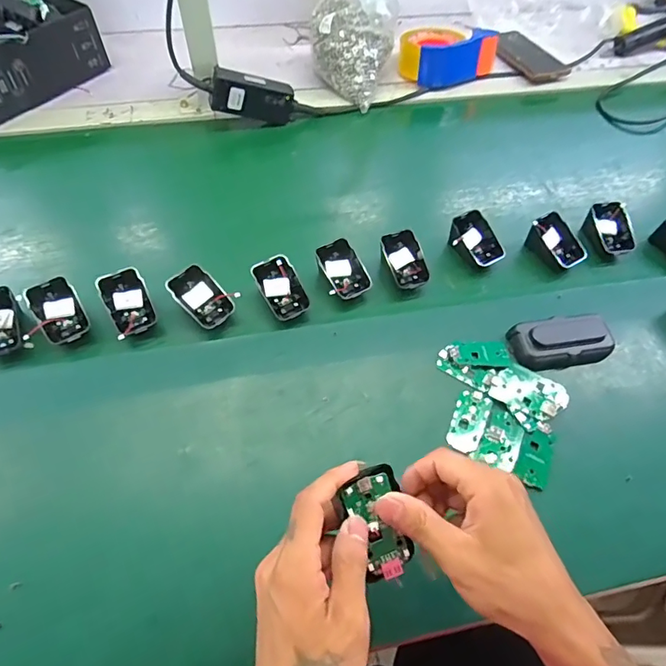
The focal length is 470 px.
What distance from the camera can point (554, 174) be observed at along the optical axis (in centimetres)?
68.2

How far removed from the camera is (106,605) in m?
0.37

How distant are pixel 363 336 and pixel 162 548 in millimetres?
275

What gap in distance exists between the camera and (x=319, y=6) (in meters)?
0.72

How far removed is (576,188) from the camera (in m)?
0.66

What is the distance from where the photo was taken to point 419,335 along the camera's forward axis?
0.51m

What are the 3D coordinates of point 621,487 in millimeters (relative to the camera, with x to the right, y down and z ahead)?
(283, 151, 456)

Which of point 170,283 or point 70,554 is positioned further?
point 170,283

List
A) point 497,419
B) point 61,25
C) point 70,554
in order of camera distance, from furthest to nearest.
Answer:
1. point 61,25
2. point 497,419
3. point 70,554

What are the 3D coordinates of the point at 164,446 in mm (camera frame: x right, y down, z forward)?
(-158, 107, 437)

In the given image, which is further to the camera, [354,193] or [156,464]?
[354,193]

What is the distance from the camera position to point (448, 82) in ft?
2.53

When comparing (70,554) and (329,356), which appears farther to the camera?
(329,356)

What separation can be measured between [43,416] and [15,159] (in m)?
0.59

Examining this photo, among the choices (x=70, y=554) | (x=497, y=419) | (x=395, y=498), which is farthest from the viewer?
(x=497, y=419)

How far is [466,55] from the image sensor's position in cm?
75.2

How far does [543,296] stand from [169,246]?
0.71m

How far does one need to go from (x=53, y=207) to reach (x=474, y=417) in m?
0.86

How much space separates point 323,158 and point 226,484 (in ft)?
1.98

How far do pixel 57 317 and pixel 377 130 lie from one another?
1.924ft

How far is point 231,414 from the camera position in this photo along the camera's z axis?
0.45 meters

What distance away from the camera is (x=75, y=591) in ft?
1.24

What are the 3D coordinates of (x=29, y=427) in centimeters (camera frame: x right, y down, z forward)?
(-28.9, 9.0, 44.4)
